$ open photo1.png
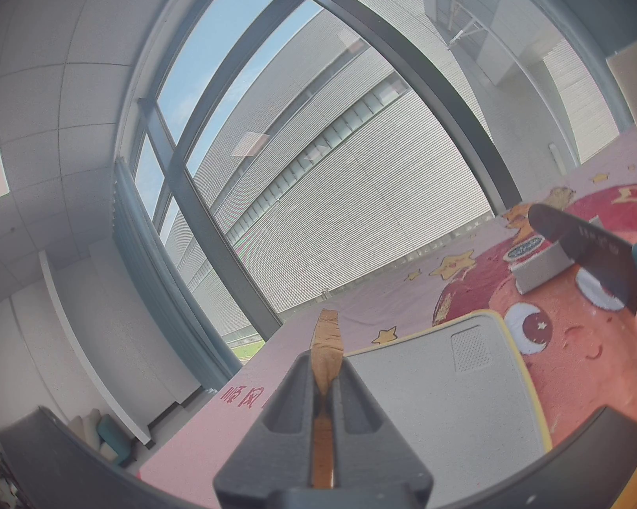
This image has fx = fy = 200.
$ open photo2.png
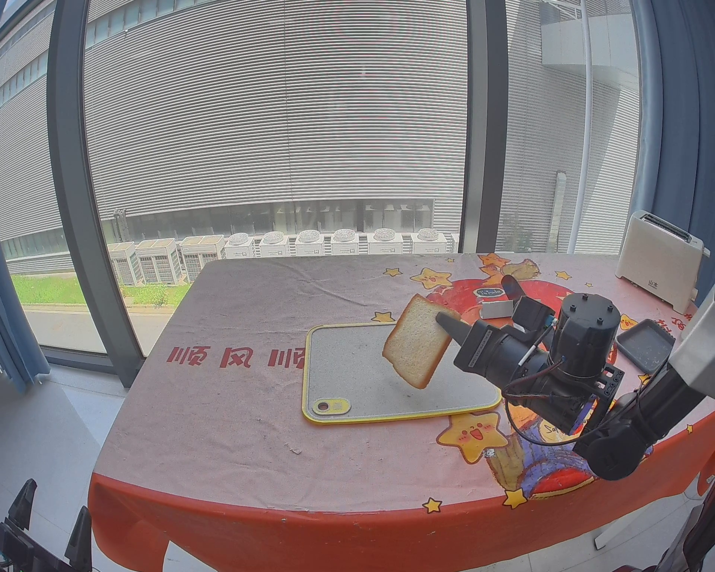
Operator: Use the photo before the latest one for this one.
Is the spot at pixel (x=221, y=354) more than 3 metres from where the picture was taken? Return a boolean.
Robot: False
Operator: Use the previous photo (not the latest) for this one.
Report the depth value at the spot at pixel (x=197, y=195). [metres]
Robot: 1.35 metres, roughly.
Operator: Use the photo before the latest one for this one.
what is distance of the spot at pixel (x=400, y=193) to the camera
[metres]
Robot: The depth is 0.79 metres.
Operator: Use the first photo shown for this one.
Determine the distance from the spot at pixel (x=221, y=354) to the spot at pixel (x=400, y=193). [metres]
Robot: 1.82 metres
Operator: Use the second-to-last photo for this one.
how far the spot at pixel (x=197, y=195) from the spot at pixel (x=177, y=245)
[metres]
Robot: Just about 0.72 metres.
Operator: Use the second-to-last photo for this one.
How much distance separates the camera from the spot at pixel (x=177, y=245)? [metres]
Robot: Depth: 1.75 metres.
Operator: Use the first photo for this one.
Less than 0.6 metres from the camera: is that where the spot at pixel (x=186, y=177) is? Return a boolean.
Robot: False
